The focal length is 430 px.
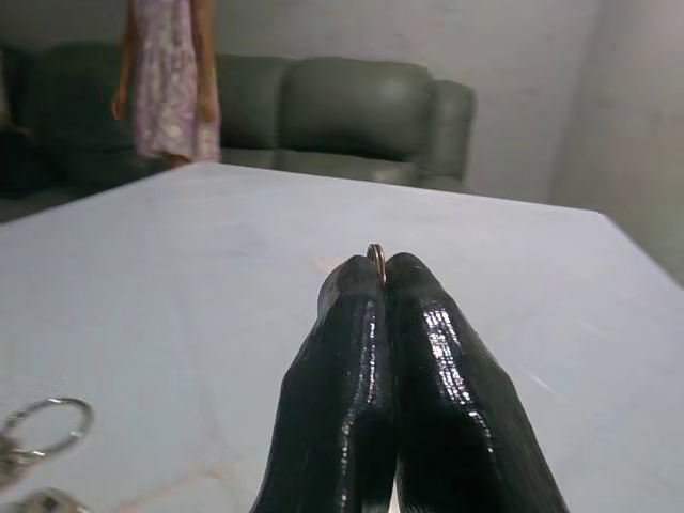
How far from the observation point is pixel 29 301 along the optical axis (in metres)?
0.337

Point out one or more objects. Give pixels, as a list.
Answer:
- key ring (42,420)

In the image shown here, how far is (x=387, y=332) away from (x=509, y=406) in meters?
0.021

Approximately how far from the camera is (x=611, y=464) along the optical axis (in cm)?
23.6

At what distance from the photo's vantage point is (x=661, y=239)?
898 mm

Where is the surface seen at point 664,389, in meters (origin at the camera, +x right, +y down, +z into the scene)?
(0.228, 0.098, 0.299)

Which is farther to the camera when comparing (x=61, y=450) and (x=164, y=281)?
(x=164, y=281)

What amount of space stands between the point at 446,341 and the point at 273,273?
1.176 ft

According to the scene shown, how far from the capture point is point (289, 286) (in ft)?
1.286

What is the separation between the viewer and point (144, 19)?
122.2cm

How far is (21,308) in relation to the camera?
1.078ft

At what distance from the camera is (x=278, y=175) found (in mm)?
902

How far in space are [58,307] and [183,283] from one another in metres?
0.095

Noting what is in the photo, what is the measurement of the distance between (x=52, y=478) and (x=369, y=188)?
29.29 inches

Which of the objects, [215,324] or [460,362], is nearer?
[460,362]

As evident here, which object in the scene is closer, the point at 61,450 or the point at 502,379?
the point at 502,379

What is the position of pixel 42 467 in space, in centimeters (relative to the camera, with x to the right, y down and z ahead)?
(-14.1, 10.3, 20.3)

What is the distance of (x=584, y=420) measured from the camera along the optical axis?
26.6 centimetres
